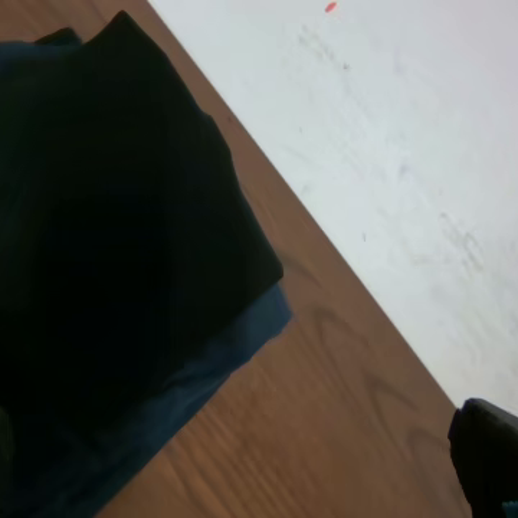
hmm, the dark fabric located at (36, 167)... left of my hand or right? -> Left.
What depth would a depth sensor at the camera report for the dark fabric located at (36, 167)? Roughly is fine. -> 0.25 m.
